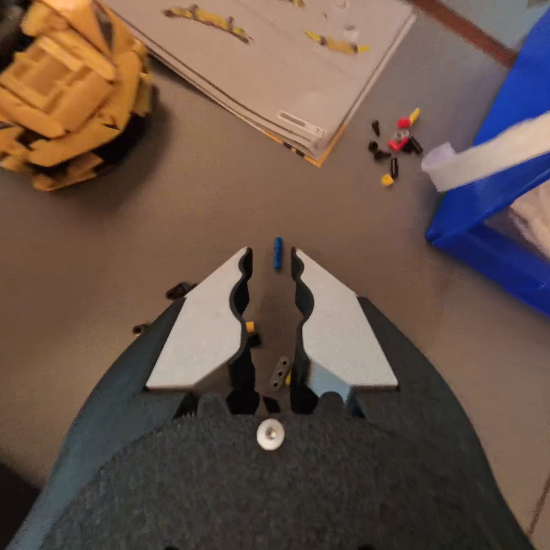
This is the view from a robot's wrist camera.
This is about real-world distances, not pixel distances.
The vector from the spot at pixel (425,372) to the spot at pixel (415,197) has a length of 181 millimetres.
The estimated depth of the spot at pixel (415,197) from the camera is 199 millimetres.
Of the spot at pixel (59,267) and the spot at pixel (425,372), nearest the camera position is the spot at pixel (425,372).
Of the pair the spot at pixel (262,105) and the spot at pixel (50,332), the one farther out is the spot at pixel (262,105).
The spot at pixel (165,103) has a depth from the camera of 190 millimetres.
